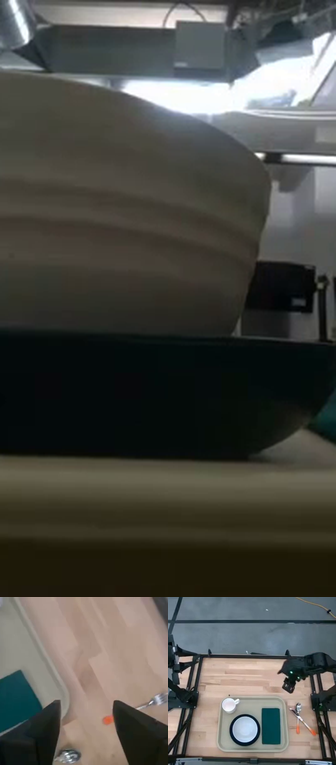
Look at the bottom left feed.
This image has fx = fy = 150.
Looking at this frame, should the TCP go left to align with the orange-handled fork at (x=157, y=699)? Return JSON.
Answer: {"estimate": false}
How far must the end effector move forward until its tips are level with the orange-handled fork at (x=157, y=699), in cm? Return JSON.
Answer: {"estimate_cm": 26.9}
